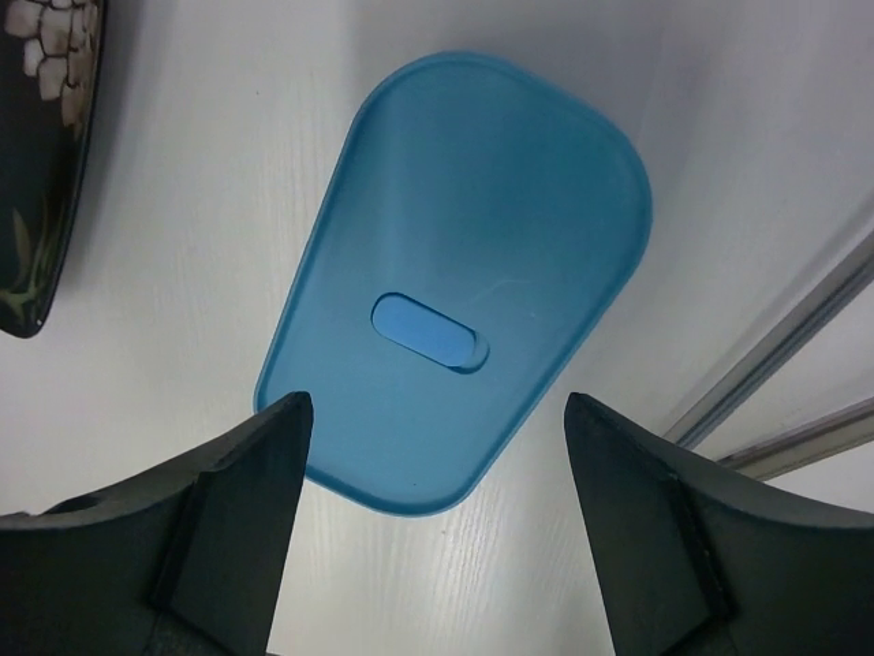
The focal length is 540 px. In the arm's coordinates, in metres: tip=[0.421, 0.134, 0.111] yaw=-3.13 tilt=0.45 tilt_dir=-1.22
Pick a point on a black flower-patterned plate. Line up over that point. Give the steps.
Black flower-patterned plate: pixel (49, 37)
Going straight down, the gripper lands at: (460, 323)
Error right in the image ≈ -0.165 m
Error up in the image ≈ 0.098 m
Image right, in the arm's axes = (cos(yaw), sin(yaw)) = (cos(-3.13), sin(-3.13)) = (-1.000, -0.012)
Image up, in the arm's axes = (-sin(yaw), cos(yaw)) = (0.012, -1.000)
Move = error right × image right + error up × image up = -0.165 × (-1.000, -0.012) + 0.098 × (0.012, -1.000) = (0.166, -0.096) m
Goal = tip + move = (0.421, 0.134) + (0.166, -0.096) = (0.587, 0.038) m
Length of the move = √(0.166² + (-0.096)²) = 0.192 m
Lined up before moving (within 0.02 m)? 0.192 ≥ 0.02, so no
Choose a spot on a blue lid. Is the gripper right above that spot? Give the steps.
Blue lid: pixel (481, 231)
Going straight down, the gripper lands at: (460, 323)
Error right in the image ≈ 0.007 m
Error up in the image ≈ 0.035 m
Image right, in the arm's axes = (cos(yaw), sin(yaw)) = (cos(-3.13), sin(-3.13)) = (-1.000, -0.012)
Image up, in the arm's axes = (-sin(yaw), cos(yaw)) = (0.012, -1.000)
Move = error right × image right + error up × image up = 0.007 × (-1.000, -0.012) + 0.035 × (0.012, -1.000) = (-0.007, -0.035) m
Goal = tip + move = (0.421, 0.134) + (-0.007, -0.035) = (0.414, 0.099) m
Length of the move = √((-0.007)² + (-0.035)²) = 0.036 m
Lined up (within 0.02 m)? 0.036 ≥ 0.02, so no
